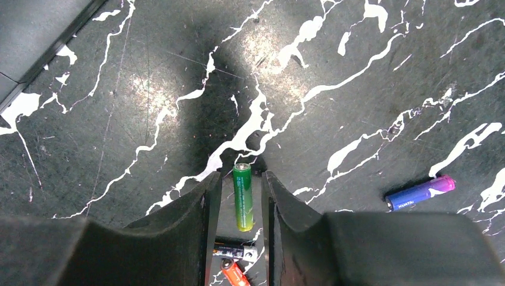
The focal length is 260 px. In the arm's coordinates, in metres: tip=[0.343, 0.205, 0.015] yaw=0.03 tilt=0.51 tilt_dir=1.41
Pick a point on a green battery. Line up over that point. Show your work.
Green battery: pixel (242, 167)
Where the gripper would land: (239, 176)
Error right in the image ≈ 0.002 m
Error up in the image ≈ 0.005 m
Image right, in the arm's axes = (cos(yaw), sin(yaw)) = (cos(0.03), sin(0.03)) = (1.000, 0.030)
Image up, in the arm's axes = (-sin(yaw), cos(yaw)) = (-0.030, 1.000)
Move = error right × image right + error up × image up = 0.002 × (1.000, 0.030) + 0.005 × (-0.030, 1.000) = (0.002, 0.005) m
Target = tip + move = (0.343, 0.205) + (0.002, 0.005) = (0.345, 0.210) m
Length of the move = √(0.002² + 0.005²) = 0.005 m
Lined up before the move (within 0.02 m)? 0.005 < 0.02, so yes
